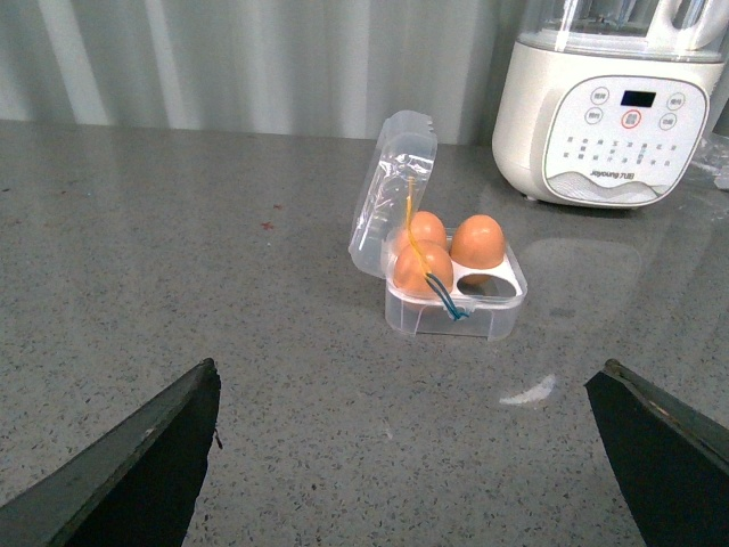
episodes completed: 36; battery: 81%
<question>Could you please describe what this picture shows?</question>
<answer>A small clear plastic carton with its lid raised holds three brown eggs on a speckled grey surface, with a white kitchen appliance and a pale curtain behind it and two dark gripper fingers in the foreground.</answer>
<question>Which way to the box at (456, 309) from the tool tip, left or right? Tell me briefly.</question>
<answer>Right for the box at (456, 309).</answer>
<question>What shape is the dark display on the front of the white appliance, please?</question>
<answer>Rectangular.</answer>
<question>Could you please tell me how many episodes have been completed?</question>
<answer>36 episodes.</answer>
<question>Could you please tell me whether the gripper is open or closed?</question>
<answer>The gripper is open.</answer>
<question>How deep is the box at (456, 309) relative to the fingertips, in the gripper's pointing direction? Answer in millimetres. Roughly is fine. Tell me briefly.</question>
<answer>174mm ahead.</answer>
